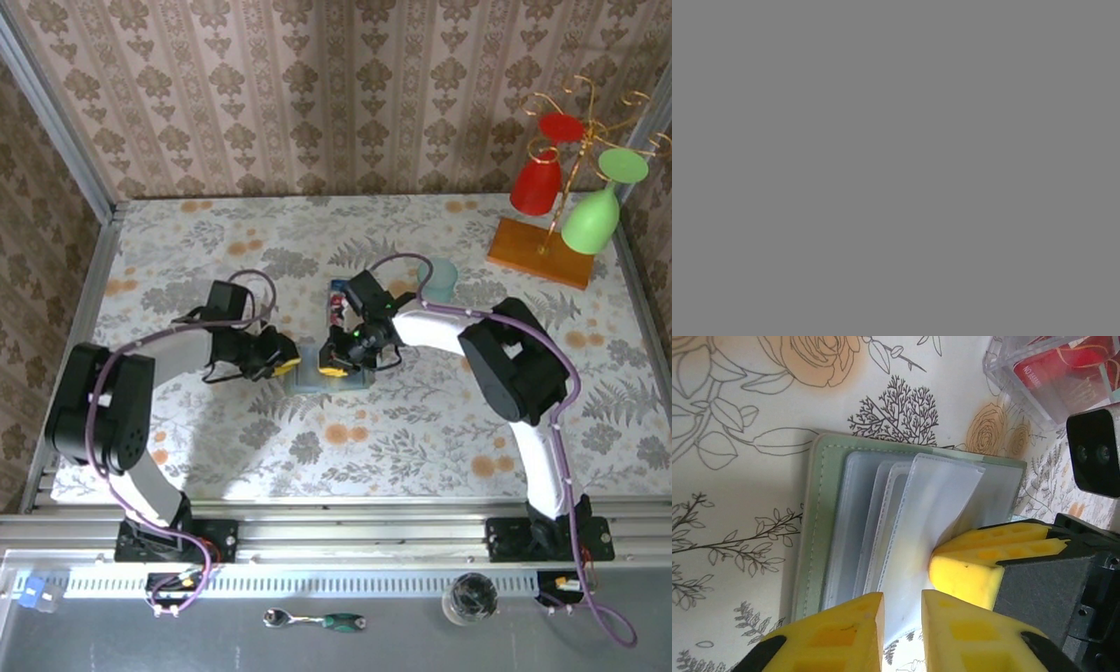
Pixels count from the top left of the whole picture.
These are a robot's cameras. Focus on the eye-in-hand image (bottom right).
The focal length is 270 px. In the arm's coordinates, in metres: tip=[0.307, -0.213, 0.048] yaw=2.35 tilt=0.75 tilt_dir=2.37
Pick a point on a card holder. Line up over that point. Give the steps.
Card holder: pixel (823, 525)
Where the gripper would land: (854, 564)
Offset right in the picture ≈ -0.010 m
Offset up in the picture ≈ 0.021 m
Picture right, in the arm's axes = (cos(yaw), sin(yaw)) = (cos(2.35), sin(2.35)) = (-0.703, 0.711)
Picture up, in the arm's axes = (-sin(yaw), cos(yaw)) = (-0.711, -0.703)
Move = offset right * picture right + offset up * picture up = -0.010 * (-0.703, 0.711) + 0.021 * (-0.711, -0.703) = (-0.008, -0.022) m
New position = tip + move = (0.307, -0.213) + (-0.008, -0.022) = (0.299, -0.235) m
Distance to move = sqrt((-0.008)^2 + (-0.022)^2) = 0.023 m
Lined up to begin with (within 0.02 m)? 0.023 >= 0.02, so no
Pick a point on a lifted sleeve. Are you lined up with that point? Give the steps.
Lifted sleeve: pixel (945, 497)
Where the gripper would land: (854, 564)
Offset right in the picture ≈ 0.048 m
Offset up in the picture ≈ 0.019 m
Picture right, in the arm's axes = (cos(yaw), sin(yaw)) = (cos(2.35), sin(2.35)) = (-0.703, 0.711)
Picture up, in the arm's axes = (-sin(yaw), cos(yaw)) = (-0.711, -0.703)
Move = offset right * picture right + offset up * picture up = 0.048 * (-0.703, 0.711) + 0.019 * (-0.711, -0.703) = (-0.047, 0.021) m
New position = tip + move = (0.307, -0.213) + (-0.047, 0.021) = (0.260, -0.192) m
Distance to move = sqrt((-0.047)^2 + 0.021^2) = 0.051 m
Lined up (within 0.02 m)? 0.051 >= 0.02, so no
